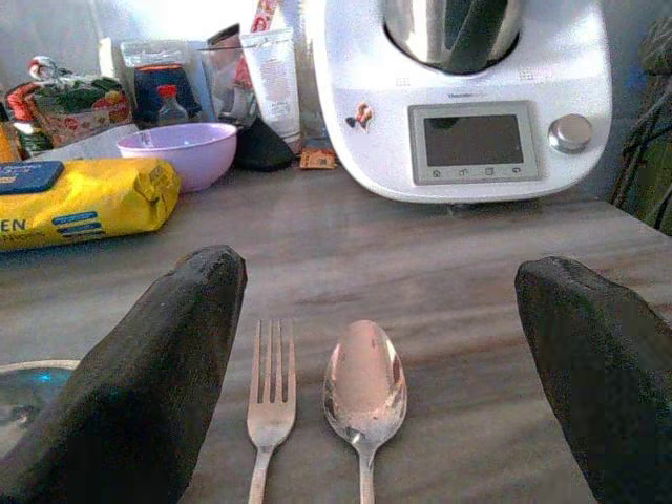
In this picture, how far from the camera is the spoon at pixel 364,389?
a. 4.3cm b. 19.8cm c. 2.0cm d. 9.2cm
b
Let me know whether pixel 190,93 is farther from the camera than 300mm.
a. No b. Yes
b
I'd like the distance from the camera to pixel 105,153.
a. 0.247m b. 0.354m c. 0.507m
c
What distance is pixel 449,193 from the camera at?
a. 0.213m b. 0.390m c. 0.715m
b
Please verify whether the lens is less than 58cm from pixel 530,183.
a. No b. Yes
b
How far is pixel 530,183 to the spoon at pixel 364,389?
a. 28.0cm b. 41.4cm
a
